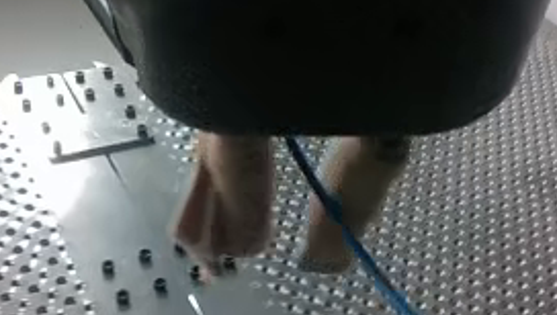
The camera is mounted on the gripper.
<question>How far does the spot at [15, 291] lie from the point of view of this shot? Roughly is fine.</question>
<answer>44 cm</answer>
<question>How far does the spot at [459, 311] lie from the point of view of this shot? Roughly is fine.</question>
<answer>50 cm</answer>
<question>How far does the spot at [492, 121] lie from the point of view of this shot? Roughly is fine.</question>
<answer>73 cm</answer>
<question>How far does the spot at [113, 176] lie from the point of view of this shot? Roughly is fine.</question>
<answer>54 cm</answer>
